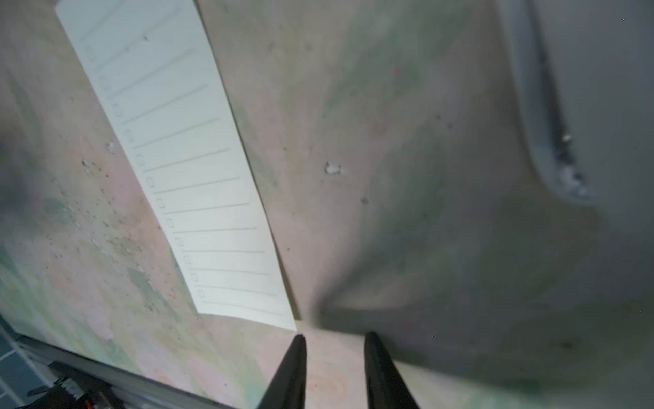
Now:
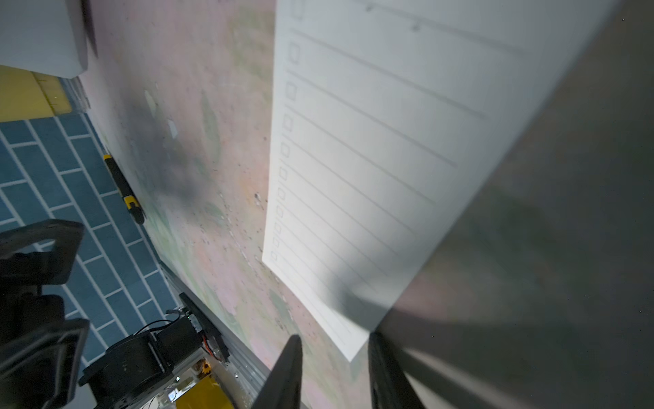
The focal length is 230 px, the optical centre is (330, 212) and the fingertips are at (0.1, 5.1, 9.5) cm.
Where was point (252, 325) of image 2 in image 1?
[130, 334]
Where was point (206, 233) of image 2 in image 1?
[56, 243]
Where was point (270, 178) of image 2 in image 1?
[89, 135]
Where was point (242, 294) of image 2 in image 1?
[109, 298]
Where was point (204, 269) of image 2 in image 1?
[67, 297]
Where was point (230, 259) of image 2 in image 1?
[86, 261]
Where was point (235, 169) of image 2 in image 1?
[59, 144]
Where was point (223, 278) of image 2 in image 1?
[88, 294]
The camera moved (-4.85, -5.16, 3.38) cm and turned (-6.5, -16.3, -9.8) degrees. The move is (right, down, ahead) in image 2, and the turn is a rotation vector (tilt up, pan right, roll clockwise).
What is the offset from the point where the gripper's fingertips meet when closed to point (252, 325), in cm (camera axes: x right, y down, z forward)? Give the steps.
In image 1: (130, 334)
Lens distortion: small
Corrected for the turn = (130, 334) rotated by (6.5, 16.3, 9.8) degrees = (218, 262)
Disparity in y = 262 - 325 = -63 px
Pixels from centre = 262 - 212 = 50 px
Depth = (focal length * move down - pixels from centre * move ahead) / disparity = (230 * (-5.16) - 50 * 3.38) / (-63) = (-1186.8 - 169) / (-63) = -1355.8 / (-63) = 21.5 cm
Right of the camera ~ -7.3 cm
Down from the camera ~ 9.9 cm
From the fingertips = (right, down, depth) - fingertips = (-7.3, 9.9, 21.5) - (0.1, 5.1, 9.5) = (-7.4, 4.8, 12.0) cm
If I closed now, would that point be between the fingertips? no
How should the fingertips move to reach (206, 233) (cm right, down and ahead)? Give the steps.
In image 1: (56, 243)
Lens distortion: small
Corrected for the turn = (56, 243) rotated by (6.5, 16.3, 9.8) degrees = (177, 181)
Disparity in y = 181 - 233 = -52 px
Pixels from centre = 181 - 212 = -31 px
Depth = (focal length * move down - pixels from centre * move ahead) / disparity = (230 * (-5.16) - (-31) * 3.38) / (-52) = (-1186.8 - (-104.78)) / (-52) = -1082.02 / (-52) = 20.8 cm
Right of the camera = (x - centre x) * depth / focal length = (206 - 330) * 20.8 / 230 = -11.2 cm
Down from the camera = (y - centre y) * depth / focal length = (233 - 212) * 20.8 / 230 = 1.9 cm
From the fingertips = (right, down, depth) - fingertips = (-11.2, 1.9, 20.8) - (0.1, 5.1, 9.5) = (-11.3, -3.2, 11.3) cm
If I closed now, would that point be between the fingertips? no
